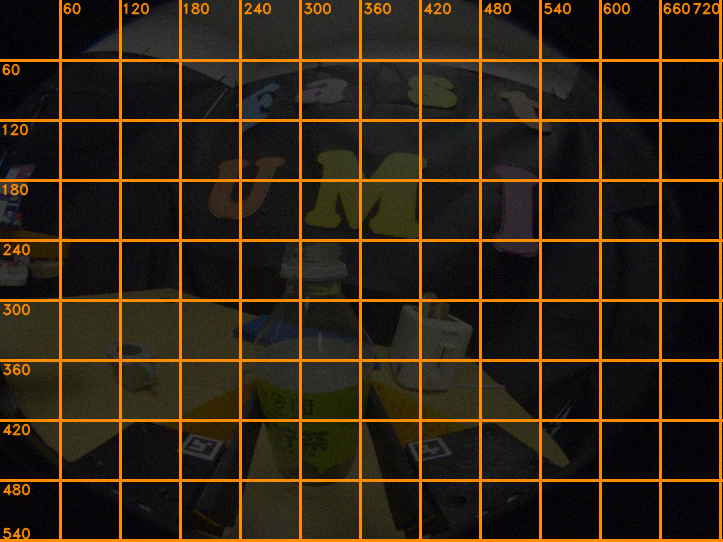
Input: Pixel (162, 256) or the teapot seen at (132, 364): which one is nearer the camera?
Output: the teapot seen at (132, 364)
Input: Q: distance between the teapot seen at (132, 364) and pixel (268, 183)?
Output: approximately 80.8 centimetres
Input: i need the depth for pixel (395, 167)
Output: approximately 70.7 centimetres
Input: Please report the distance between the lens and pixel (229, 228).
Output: approximately 82.4 centimetres
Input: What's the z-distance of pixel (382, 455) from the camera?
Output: approximately 7.8 centimetres
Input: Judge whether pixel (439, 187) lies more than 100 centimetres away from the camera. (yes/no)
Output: no
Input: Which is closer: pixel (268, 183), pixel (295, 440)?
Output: pixel (295, 440)
